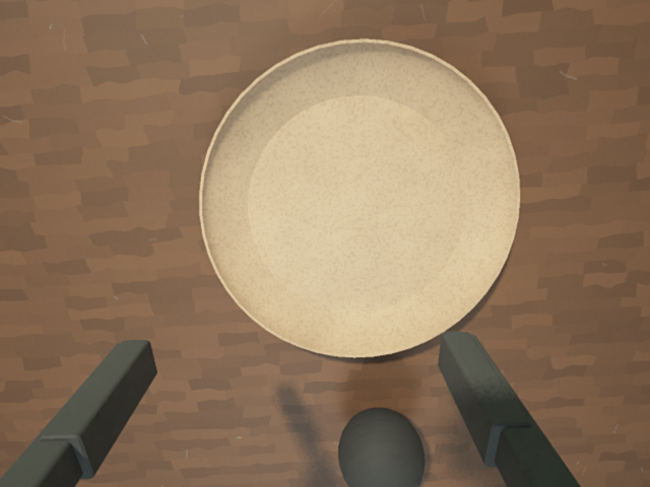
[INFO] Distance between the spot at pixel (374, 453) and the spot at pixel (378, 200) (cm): 15
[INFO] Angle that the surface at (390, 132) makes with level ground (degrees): 0
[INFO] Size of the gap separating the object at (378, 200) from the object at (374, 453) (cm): 4
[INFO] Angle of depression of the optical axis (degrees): 75
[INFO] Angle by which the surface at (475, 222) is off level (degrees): 25
